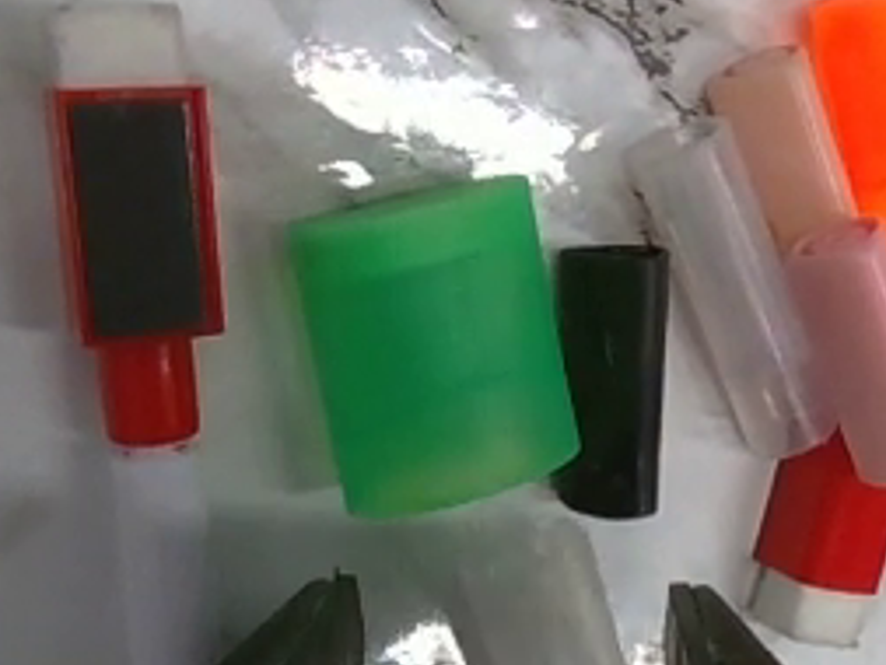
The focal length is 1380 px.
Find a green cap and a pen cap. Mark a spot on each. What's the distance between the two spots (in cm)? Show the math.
Green cap: pixel (428, 306), depth ≈ 13.6 cm
Pen cap: pixel (691, 180), depth ≈ 15.0 cm
Gap across the image ≈ 3.1 cm
Depth gap = 15.0 − 13.6 = 1.4 cm
Straight-line distance = √(gap across the image² + depth gap²) = √(3.1² + 1.4²) = 3.4 cm
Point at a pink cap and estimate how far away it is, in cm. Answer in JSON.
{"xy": [870, 358], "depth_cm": 15.4}
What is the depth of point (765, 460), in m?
0.175
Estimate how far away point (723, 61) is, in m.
0.160
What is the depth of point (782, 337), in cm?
15.5
